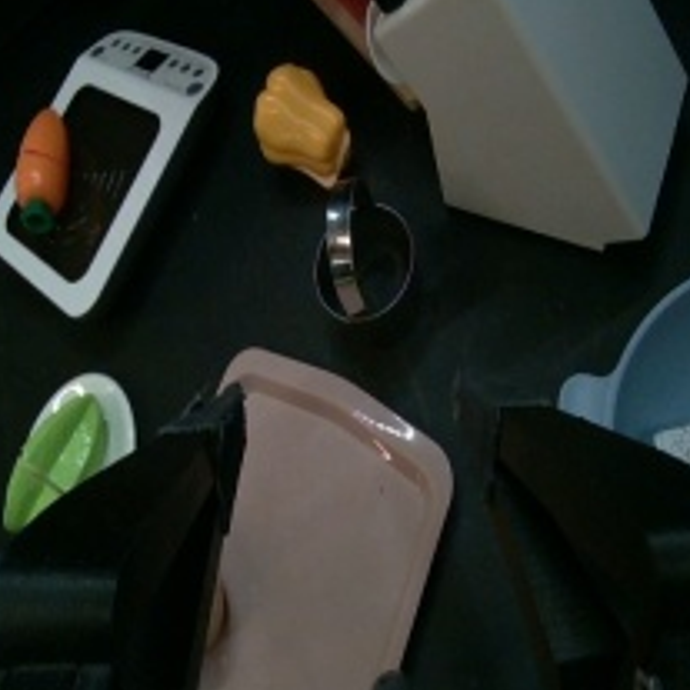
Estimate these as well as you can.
Which is the more distant of the point at <198, 101> and the point at <465, 48>? the point at <198, 101>
Which is the more distant of the point at <258, 375> and the point at <388, 15>? the point at <258, 375>
Which is the more distant of the point at <318, 528> and the point at <171, 238>? the point at <171, 238>
Tell me the distance between the camera and the point at <481, 305>. 0.303 m
